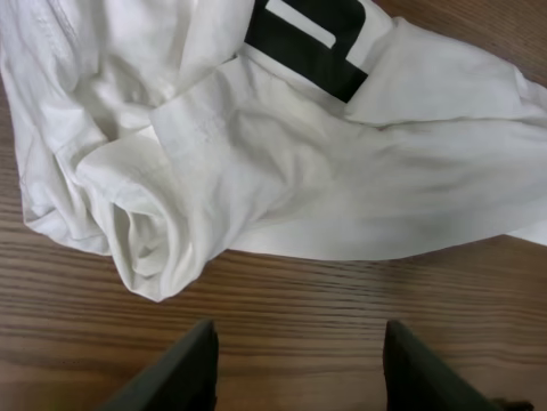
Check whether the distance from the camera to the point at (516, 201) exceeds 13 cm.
Yes

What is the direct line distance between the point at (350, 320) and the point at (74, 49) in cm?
29.3

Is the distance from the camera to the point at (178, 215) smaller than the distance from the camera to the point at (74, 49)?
No

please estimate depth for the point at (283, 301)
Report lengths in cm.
31.0

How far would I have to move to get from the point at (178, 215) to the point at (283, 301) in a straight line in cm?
14.9

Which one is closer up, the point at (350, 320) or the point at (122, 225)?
point at (122, 225)

